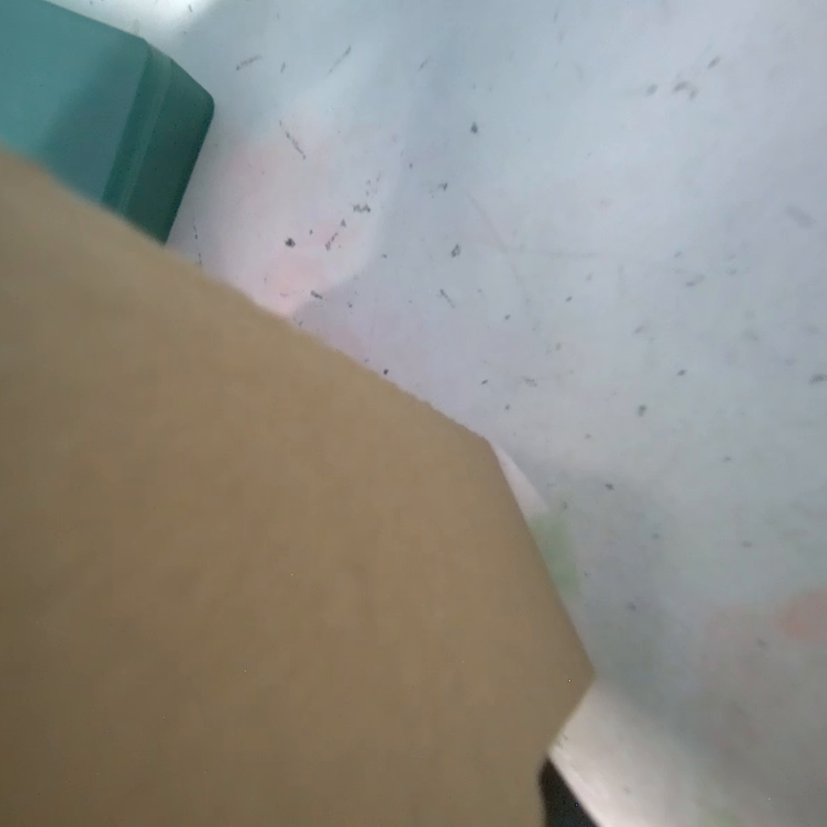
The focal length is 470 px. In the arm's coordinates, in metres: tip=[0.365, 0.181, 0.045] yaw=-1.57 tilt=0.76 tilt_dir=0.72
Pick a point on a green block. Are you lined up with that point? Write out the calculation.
Green block: pixel (36, 76)
Going straight down, the gripper lands at: (426, 650)
Offset right in the image: about -0.147 m
Offset up in the image: about 0.189 m
Image right, in the arm's axes = (cos(yaw), sin(yaw)) = (cos(-1.57), sin(-1.57)) = (0.001, -1.000)
Image up, in the arm's axes = (-sin(yaw), cos(yaw)) = (1.000, 0.001)
Move = offset right * image right + offset up * image up = -0.147 * (0.001, -1.000) + 0.189 * (1.000, 0.001) = (0.189, 0.147) m
Target = tip + move = (0.365, 0.181) + (0.189, 0.147) = (0.554, 0.328) m
Distance to move = sqrt(0.189^2 + 0.147^2) = 0.239 m
Lined up (within 0.02 m)? 0.239 >= 0.02, so no
